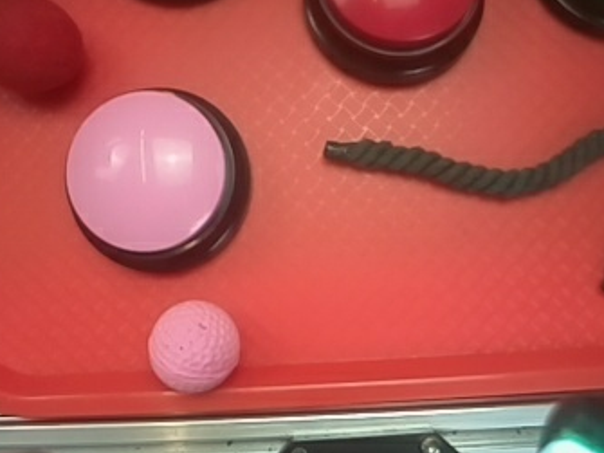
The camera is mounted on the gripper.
> Please compute the straight-line distance between the red tray at (348, 363) and the point at (473, 390).
6.0cm
> What distance separates the red tray at (348, 363) from the camera?
28.5cm
> what's the real distance the point at (289, 296) to the point at (260, 360)
3.4cm
> I'd like the distance from the camera to the point at (125, 87).
30.2cm
> So how far away from us is the point at (260, 360) in this picture?
28.6cm
> How much distance separates the camera from the point at (532, 9)?
30.4cm
> What is the depth value of the point at (249, 320)?
28.8cm
> What's the camera's distance to the point at (289, 296)?
28.9cm
